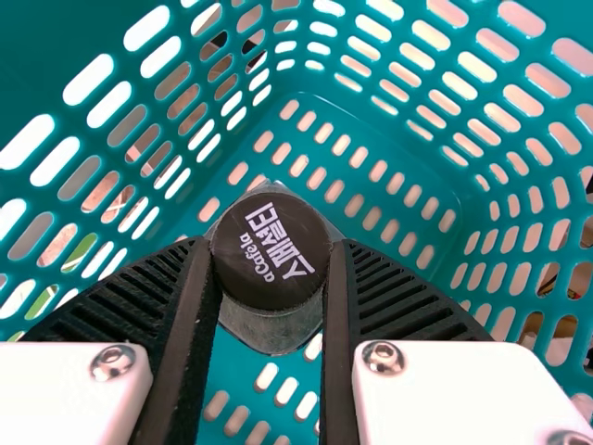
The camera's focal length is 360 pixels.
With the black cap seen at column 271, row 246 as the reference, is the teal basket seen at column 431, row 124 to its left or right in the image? right
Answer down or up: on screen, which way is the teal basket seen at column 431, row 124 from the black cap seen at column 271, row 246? up
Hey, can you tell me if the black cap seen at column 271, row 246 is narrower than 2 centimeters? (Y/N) N
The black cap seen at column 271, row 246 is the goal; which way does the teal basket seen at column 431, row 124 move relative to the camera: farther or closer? closer
